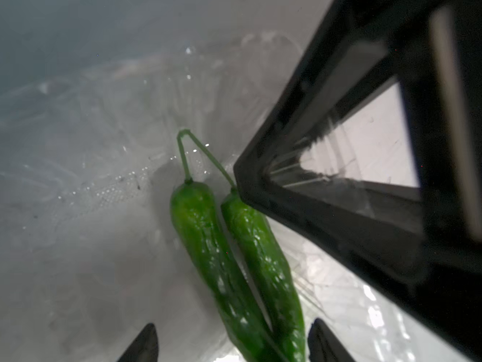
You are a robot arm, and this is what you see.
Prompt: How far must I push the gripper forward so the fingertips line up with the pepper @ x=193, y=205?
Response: 0.021 metres

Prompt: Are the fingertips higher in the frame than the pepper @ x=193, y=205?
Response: No

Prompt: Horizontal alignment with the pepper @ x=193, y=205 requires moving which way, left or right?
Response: Left

